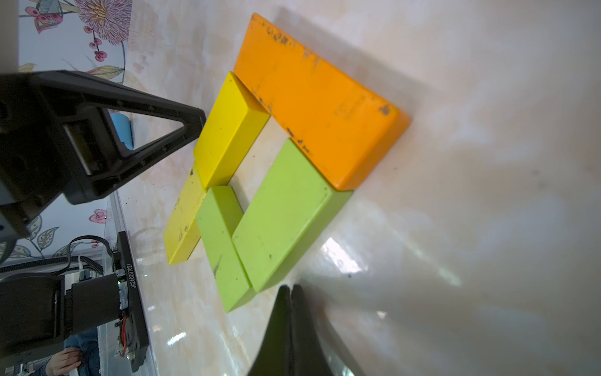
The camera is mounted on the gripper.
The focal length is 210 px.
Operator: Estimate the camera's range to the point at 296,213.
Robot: 8.0 centimetres
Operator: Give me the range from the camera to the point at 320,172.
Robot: 7.3 centimetres
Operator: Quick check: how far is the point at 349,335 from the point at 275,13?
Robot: 14.4 centimetres
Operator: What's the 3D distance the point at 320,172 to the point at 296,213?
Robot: 1.8 centimetres
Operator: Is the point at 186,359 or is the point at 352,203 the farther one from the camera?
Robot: The point at 186,359
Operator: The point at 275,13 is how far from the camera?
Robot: 11.0 centimetres
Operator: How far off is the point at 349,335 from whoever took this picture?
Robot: 8.0 centimetres
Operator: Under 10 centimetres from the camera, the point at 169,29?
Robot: No
